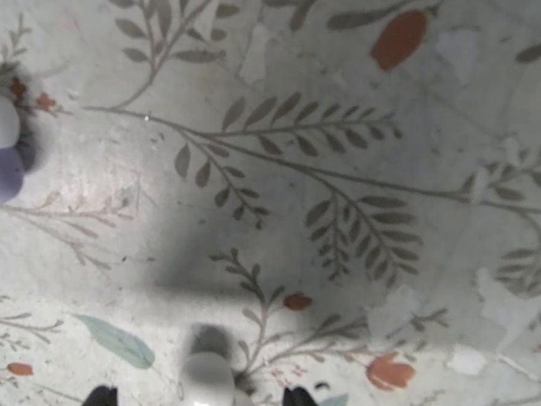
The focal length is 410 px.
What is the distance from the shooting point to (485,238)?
0.325ft

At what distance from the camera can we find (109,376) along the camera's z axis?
0.389ft

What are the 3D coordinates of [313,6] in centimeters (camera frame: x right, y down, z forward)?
(0.7, -3.4, 7.5)

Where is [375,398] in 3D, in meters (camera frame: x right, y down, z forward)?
(0.027, 0.050, 0.122)

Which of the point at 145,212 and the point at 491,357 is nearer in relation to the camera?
the point at 145,212

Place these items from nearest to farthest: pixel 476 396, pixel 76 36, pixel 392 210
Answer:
pixel 76 36 → pixel 392 210 → pixel 476 396

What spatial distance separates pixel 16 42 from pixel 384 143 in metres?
0.078

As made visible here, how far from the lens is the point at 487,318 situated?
109 millimetres

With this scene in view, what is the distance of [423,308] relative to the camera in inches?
4.25

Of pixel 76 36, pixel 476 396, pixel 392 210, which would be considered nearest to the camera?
pixel 76 36

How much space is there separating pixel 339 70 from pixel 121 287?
72mm

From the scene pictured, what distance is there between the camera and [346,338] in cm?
11.2

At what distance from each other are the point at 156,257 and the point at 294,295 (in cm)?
3.6

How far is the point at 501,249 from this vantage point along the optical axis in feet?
0.330

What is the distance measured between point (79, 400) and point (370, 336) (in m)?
0.089

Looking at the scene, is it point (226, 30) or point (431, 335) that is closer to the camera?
point (226, 30)

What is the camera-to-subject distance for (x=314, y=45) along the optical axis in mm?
79

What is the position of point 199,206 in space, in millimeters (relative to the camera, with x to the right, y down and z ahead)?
(-17, 1, 93)

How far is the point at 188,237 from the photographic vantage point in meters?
0.097

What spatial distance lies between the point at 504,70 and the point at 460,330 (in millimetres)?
59

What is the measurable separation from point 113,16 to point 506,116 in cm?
7.8

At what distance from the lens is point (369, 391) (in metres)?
0.121

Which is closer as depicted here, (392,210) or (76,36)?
(76,36)
